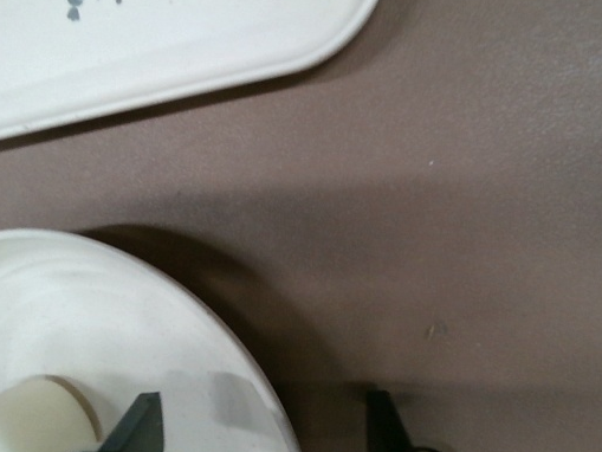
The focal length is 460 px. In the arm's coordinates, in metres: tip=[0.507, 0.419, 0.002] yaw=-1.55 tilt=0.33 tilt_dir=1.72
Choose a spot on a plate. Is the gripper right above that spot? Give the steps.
Plate: at (13, 305)
Where the gripper would land: (263, 408)
Gap right in the picture ≈ -0.113 m
Gap up in the picture ≈ 0.029 m
Picture right, in the arm's axes = (cos(yaw), sin(yaw)) = (cos(-1.55), sin(-1.55)) = (0.021, -1.000)
Picture up, in the arm's axes = (-sin(yaw), cos(yaw)) = (1.000, 0.021)
Move = gap right · picture right + gap up · picture up = -0.113 · (0.021, -1.000) + 0.029 · (1.000, 0.021) = (0.027, 0.114) m
New position = tip + move = (0.507, 0.419) + (0.027, 0.114) = (0.534, 0.533) m
Distance to move = √(0.027² + 0.114²) = 0.117 m
Lined up (within 0.02 m)? 0.117 ≥ 0.02, so no
